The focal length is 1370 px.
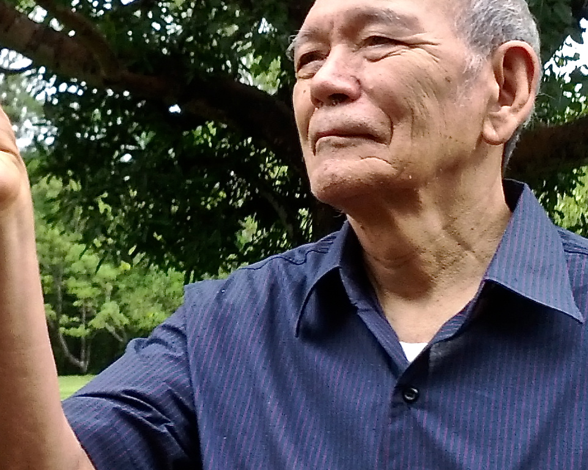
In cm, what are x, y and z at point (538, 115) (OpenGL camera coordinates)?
(123, 60, -687)

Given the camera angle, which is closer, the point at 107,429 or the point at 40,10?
the point at 107,429

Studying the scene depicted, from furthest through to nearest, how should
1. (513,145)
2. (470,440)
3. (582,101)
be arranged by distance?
(582,101), (513,145), (470,440)

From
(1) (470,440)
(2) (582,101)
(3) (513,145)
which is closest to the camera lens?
(1) (470,440)

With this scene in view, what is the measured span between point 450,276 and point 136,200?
7.10 m

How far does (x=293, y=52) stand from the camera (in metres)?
1.77

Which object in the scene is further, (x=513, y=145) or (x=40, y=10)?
(x=40, y=10)

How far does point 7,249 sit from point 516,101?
2.27 feet

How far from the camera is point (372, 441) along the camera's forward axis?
1.48m

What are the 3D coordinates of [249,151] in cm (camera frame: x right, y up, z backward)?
(-28, 53, -861)

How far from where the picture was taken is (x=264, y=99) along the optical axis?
26.2 feet

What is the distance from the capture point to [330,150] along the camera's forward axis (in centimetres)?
160

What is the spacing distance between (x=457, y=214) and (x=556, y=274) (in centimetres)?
16

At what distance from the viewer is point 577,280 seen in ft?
5.15

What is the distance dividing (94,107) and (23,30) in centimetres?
136

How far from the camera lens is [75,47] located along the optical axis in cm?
727

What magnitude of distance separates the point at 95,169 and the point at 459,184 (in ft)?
23.1

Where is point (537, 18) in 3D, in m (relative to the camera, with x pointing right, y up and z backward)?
(0.93, 0.83, -5.20)

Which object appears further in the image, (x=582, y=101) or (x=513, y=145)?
(x=582, y=101)

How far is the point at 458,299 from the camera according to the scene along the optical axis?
64.6 inches

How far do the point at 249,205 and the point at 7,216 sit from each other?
747cm

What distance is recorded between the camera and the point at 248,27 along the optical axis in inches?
274

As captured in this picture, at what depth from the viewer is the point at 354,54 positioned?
63.9 inches
